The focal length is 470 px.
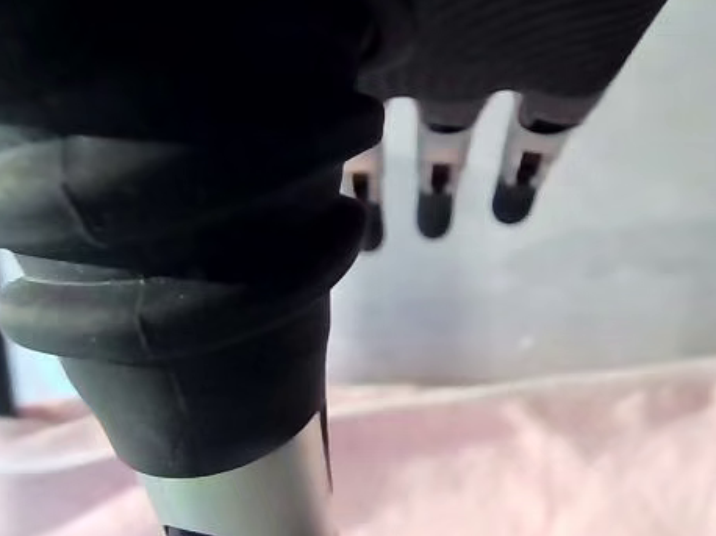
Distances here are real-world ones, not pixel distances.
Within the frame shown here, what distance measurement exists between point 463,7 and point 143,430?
7.9 cm

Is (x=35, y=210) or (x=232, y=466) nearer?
(x=35, y=210)

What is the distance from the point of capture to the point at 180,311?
0.061m

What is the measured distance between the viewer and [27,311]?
0.211 feet

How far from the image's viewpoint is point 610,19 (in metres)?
0.076

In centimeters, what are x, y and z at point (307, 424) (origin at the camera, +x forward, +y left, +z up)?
(8.5, 0.9, -2.8)

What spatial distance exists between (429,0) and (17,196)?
5.7cm

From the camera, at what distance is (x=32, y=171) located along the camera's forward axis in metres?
0.052

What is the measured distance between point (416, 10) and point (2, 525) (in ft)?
1.050

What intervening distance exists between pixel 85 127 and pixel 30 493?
281 millimetres

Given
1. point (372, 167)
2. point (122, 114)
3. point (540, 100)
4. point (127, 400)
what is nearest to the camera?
point (122, 114)

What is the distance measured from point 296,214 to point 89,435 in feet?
0.795

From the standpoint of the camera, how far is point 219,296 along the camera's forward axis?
0.061 m

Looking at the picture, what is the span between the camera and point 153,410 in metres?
0.070

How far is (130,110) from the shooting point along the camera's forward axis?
48 millimetres

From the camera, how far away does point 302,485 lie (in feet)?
0.293

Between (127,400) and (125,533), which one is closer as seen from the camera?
(127,400)

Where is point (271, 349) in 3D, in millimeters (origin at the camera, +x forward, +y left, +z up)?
(71, 13, -12)

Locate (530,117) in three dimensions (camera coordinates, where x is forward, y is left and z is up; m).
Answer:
(0.119, -0.044, 0.038)

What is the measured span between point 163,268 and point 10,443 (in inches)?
10.16

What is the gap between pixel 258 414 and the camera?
2.98 inches

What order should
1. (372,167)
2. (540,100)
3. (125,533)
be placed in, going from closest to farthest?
(540,100), (372,167), (125,533)

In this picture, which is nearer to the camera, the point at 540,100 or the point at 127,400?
the point at 127,400
